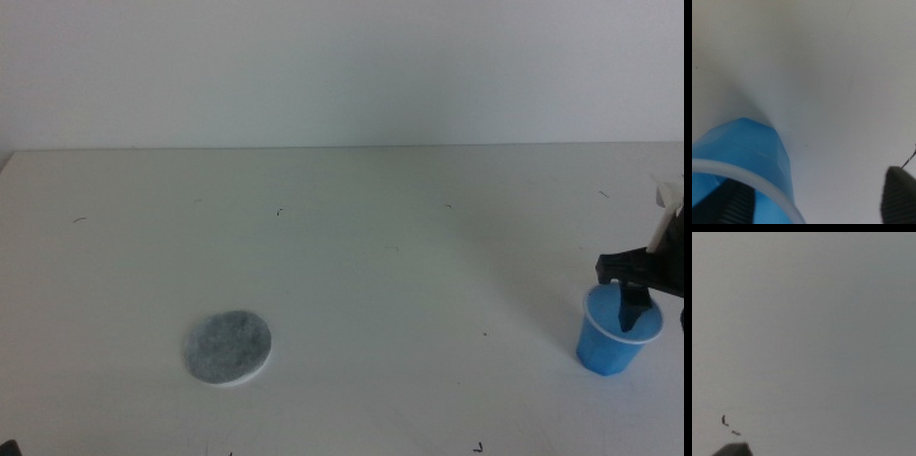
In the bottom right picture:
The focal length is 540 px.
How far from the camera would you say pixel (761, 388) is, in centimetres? Looks like 30.7cm.
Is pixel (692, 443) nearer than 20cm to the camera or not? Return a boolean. false
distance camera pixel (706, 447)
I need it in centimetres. 28.1cm from the camera.
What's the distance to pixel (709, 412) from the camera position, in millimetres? I'd say 299mm.
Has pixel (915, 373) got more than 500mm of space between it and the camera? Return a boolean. false
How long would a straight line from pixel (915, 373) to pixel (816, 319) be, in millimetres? ~78mm
